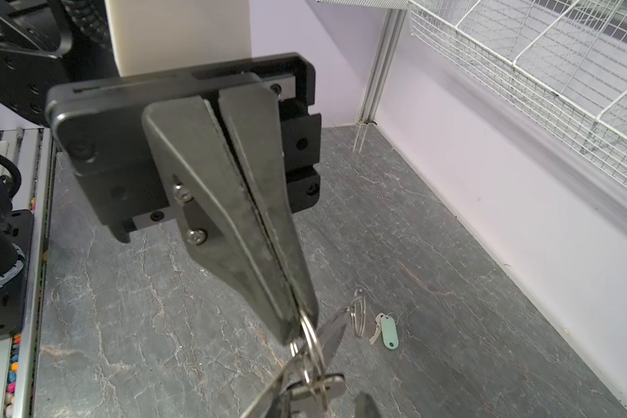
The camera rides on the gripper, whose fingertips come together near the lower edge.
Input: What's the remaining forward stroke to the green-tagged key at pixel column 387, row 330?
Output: 30.1 cm
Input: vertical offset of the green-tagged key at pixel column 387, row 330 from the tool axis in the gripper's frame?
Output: 24.0 cm down
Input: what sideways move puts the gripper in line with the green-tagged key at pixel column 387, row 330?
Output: 9.7 cm right
